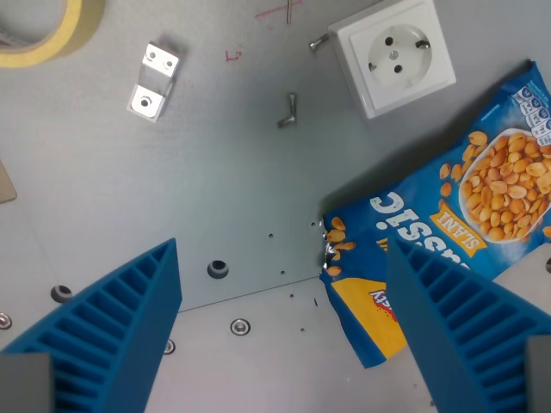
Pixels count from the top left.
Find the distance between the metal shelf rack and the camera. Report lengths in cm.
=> not visible
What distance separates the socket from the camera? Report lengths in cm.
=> 35.1
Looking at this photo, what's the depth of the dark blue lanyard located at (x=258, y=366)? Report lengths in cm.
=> not in the image
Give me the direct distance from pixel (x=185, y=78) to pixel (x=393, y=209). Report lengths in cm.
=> 18.0
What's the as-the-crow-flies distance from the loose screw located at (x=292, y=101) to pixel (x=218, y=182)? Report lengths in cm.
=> 8.8
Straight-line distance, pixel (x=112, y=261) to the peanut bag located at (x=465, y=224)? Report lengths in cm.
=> 28.9
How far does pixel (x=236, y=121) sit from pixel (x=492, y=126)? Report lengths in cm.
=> 18.7
